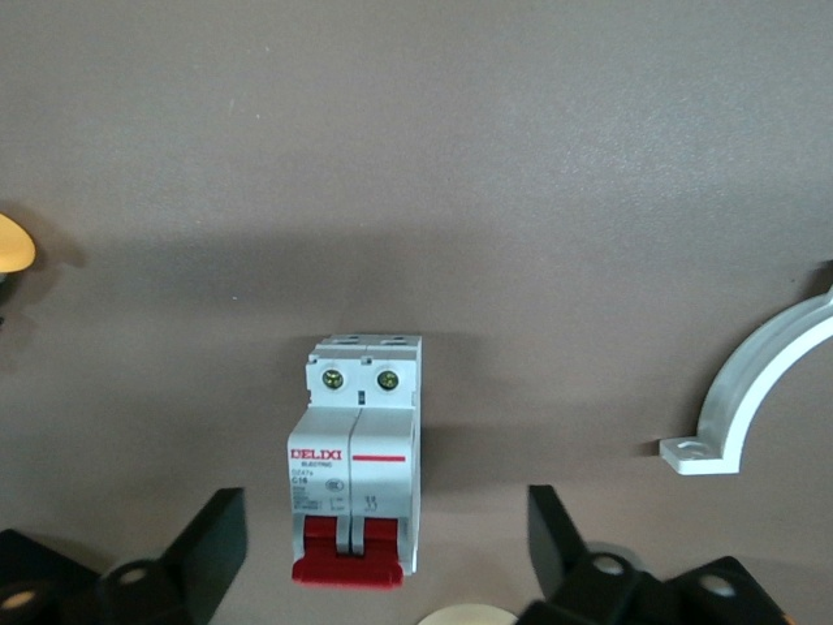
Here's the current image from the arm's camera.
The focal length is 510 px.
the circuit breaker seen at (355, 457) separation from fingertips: 3.2 centimeters
